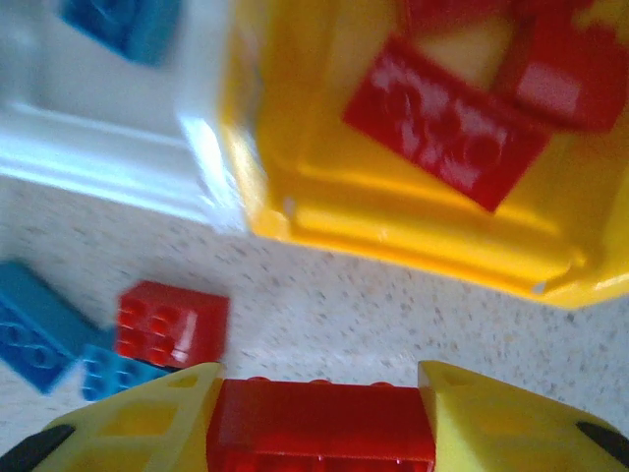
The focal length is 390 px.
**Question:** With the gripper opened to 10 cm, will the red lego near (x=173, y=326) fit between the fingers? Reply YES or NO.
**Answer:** YES

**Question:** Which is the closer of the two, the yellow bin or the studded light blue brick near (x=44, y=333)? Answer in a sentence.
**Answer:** Of the yellow bin and the studded light blue brick near (x=44, y=333), the lower depth value goes to the yellow bin.

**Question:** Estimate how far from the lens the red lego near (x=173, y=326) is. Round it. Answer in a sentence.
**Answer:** Looking through the camera, the red lego near (x=173, y=326) is about 17 cm away.

